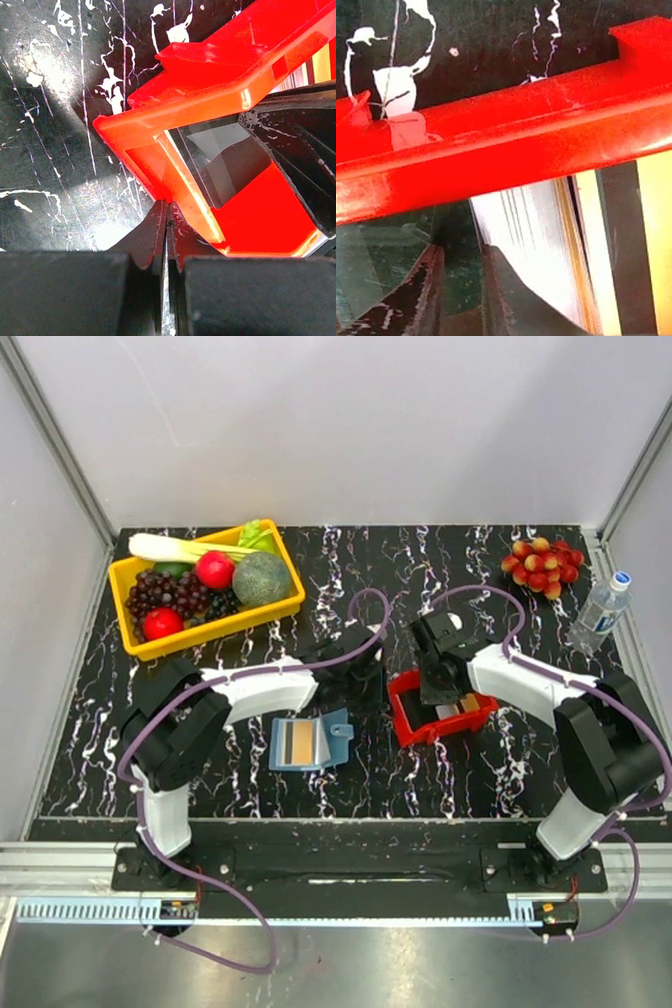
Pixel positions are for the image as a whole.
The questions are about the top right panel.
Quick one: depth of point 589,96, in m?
0.119 m.
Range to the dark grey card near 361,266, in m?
0.178 m.
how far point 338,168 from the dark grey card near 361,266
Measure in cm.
10.1 cm.
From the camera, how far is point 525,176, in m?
0.088 m.
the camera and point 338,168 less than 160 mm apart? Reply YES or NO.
YES.
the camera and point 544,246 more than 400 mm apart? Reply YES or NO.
NO.
